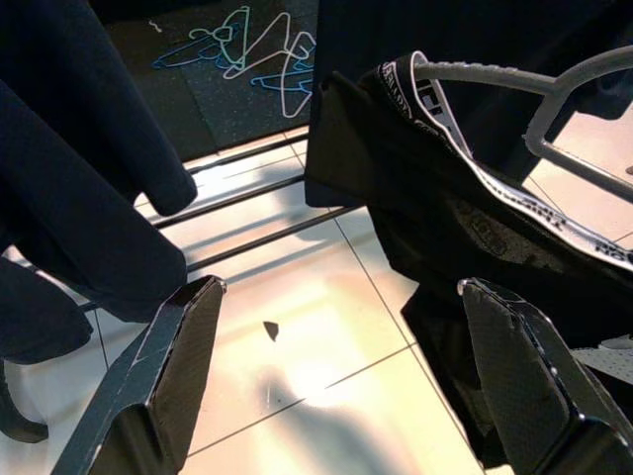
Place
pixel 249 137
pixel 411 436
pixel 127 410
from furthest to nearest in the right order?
pixel 249 137
pixel 411 436
pixel 127 410

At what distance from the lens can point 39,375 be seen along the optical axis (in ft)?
2.553

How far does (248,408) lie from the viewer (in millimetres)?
776

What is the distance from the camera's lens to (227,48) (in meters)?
1.322

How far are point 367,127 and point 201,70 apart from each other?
1.146 meters

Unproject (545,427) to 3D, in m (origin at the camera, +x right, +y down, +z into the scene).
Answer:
(0.040, 0.034, 0.071)

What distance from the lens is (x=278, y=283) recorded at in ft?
2.971

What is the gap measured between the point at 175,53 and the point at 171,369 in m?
1.434

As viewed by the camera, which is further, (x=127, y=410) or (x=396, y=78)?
(x=396, y=78)

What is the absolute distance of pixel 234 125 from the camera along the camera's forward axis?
1150mm

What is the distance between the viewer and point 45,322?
1.184 feet

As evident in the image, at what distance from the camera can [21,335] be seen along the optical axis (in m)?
0.348

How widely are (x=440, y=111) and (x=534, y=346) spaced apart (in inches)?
8.16

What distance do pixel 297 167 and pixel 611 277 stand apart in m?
0.918

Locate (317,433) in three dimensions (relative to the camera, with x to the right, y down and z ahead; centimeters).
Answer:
(-0.4, 37.3, 76.3)

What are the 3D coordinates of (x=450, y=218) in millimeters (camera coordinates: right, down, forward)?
(89, -13, 276)

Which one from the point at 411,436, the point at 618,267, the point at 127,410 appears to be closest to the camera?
the point at 127,410

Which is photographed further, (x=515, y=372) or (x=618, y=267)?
(x=618, y=267)

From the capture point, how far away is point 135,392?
6.7cm

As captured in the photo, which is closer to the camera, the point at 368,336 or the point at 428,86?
the point at 428,86

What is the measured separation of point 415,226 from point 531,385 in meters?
0.242

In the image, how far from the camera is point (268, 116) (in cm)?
117.7
